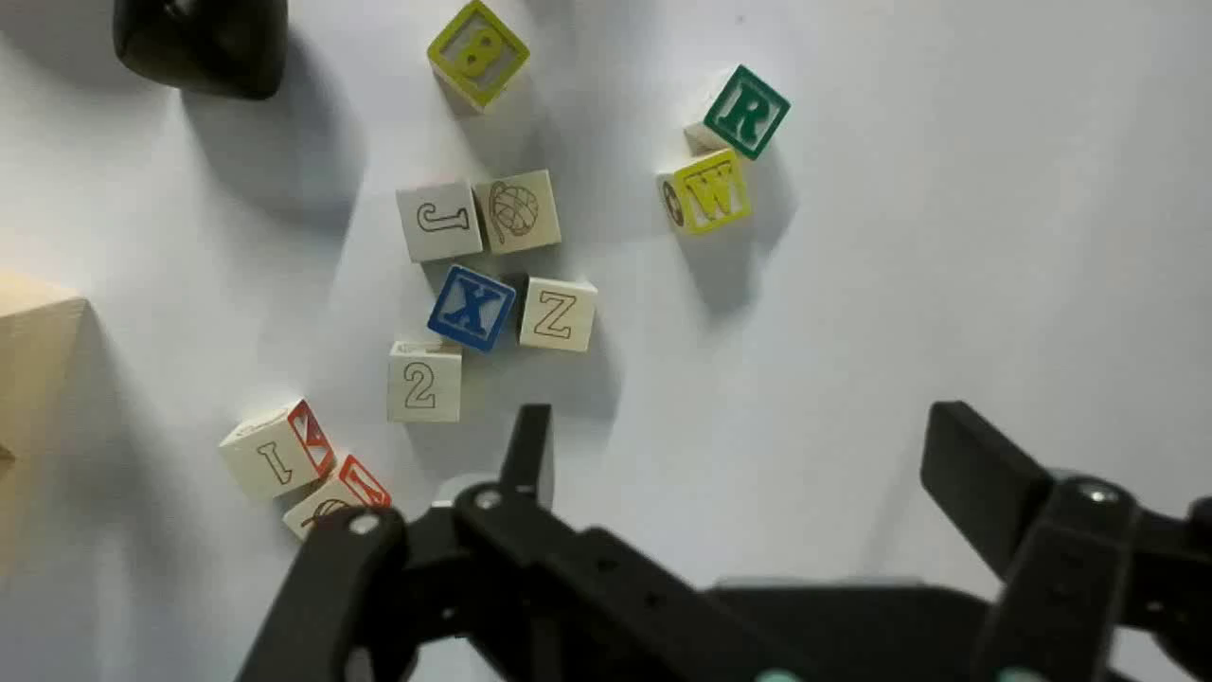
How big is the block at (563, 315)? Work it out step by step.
Actual size ≈ 3.1 cm
Edge pixels: (522, 310), (593, 319)
Size in the image = √((593 - 522)² + (319 - 310)²) = 72 px
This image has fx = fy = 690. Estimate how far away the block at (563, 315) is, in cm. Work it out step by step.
Depth = focal length · actual size / size in the image = 690 · 3.1 / 72 = 29.7 cm
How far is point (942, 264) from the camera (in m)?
0.359
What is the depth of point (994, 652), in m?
0.074
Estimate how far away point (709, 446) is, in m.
0.358
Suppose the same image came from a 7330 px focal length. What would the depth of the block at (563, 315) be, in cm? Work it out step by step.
Depth = focal length · actual size / size in the image = 7330 · 3.1 / 72 = 315.6 cm
